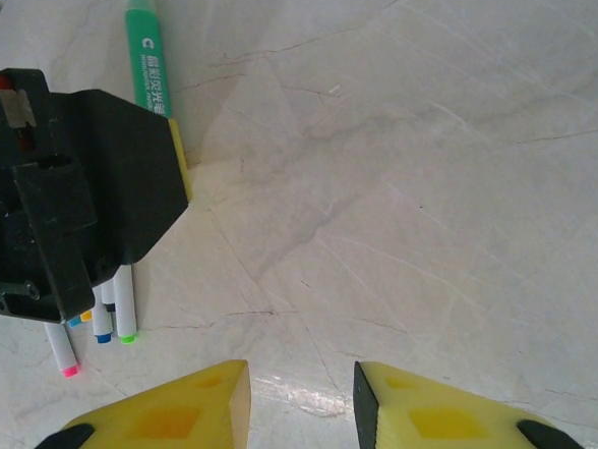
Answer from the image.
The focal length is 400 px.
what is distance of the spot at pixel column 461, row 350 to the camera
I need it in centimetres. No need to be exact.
Roughly 15 centimetres.
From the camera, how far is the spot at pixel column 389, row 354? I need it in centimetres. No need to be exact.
Maybe 17 centimetres.
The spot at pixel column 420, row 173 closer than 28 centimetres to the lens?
Yes.
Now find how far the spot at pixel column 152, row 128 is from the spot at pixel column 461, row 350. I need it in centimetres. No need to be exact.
I'd say 15 centimetres.
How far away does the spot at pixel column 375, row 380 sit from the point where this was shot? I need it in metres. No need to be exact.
0.08 metres.
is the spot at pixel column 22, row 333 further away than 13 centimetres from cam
Yes.
